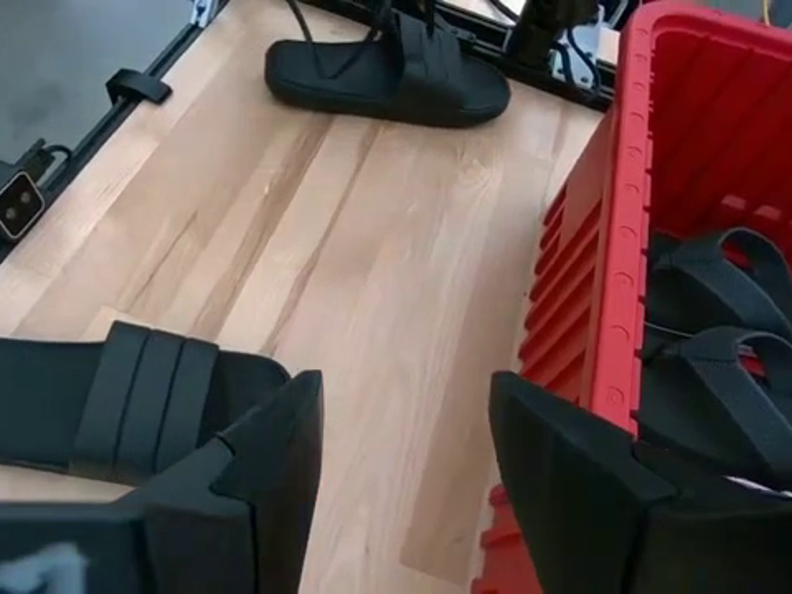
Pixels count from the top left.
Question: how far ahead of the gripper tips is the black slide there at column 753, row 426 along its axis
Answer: 24.1 cm along the approach axis.

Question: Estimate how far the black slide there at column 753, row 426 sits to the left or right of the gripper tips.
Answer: From here, 28.8 cm to the right.

